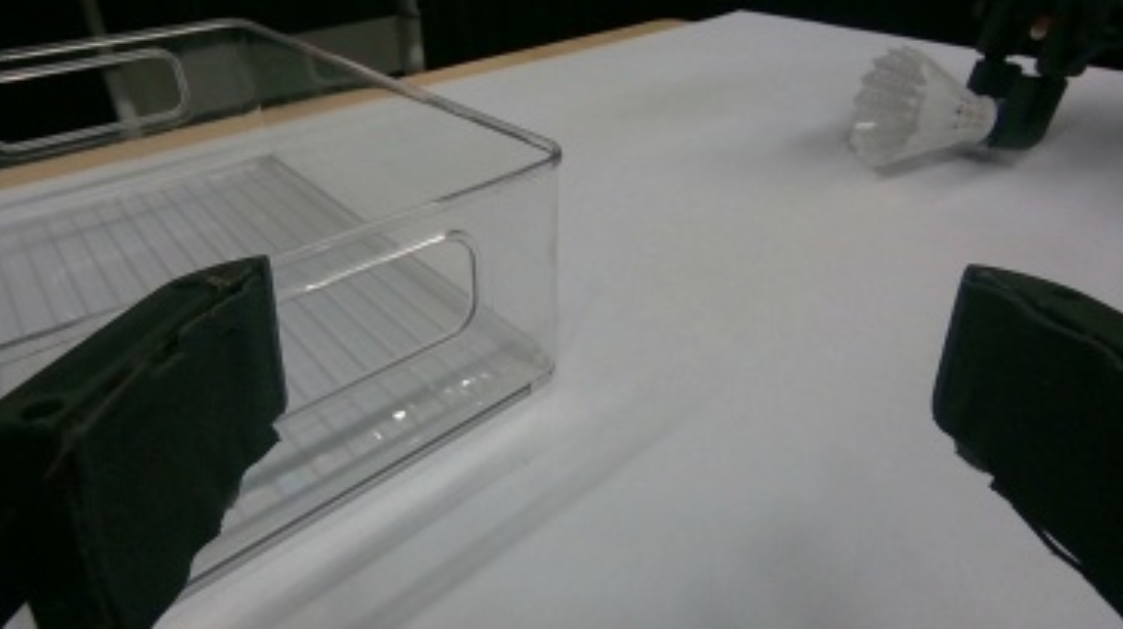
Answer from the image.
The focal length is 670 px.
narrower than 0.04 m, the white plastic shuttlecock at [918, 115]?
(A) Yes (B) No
B
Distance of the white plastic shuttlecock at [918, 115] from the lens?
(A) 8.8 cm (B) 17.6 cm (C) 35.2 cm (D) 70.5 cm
C
